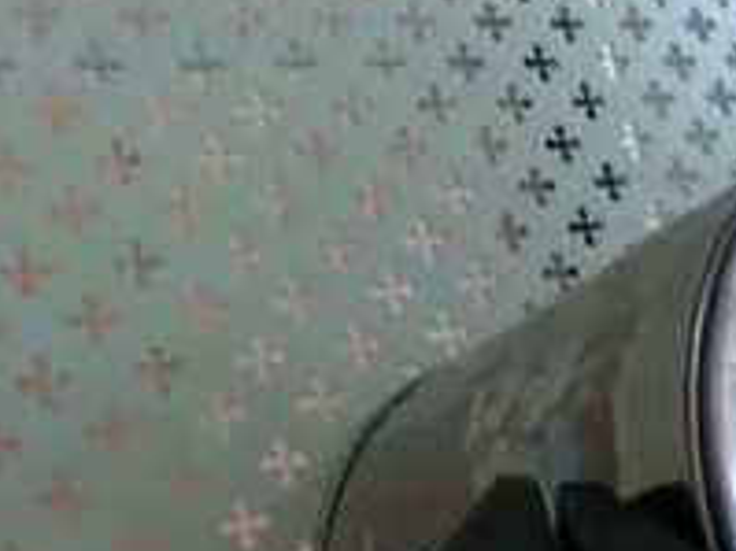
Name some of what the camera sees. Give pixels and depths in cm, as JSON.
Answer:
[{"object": "stand", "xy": [134, 123], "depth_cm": 18.6}]

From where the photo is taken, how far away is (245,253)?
7.30 inches

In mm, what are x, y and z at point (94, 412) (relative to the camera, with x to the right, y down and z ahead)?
(-37, 19, 168)

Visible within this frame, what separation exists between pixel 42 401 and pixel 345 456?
0.044 meters

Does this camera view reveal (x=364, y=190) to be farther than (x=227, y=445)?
Yes

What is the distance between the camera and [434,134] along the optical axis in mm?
206

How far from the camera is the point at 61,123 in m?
0.181

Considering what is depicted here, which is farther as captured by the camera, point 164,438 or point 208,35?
point 208,35

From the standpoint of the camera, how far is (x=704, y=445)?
0.103 meters

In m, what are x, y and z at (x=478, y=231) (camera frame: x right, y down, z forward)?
(0.019, -0.007, 0.203)

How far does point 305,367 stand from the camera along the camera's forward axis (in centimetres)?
18.3

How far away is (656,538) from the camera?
0.090 metres

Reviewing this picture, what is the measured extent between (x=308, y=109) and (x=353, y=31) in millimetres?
18

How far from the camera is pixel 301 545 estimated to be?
173 millimetres

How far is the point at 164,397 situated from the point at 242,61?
57 mm

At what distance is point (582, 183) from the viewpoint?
0.215 m

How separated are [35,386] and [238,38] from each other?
6.6cm
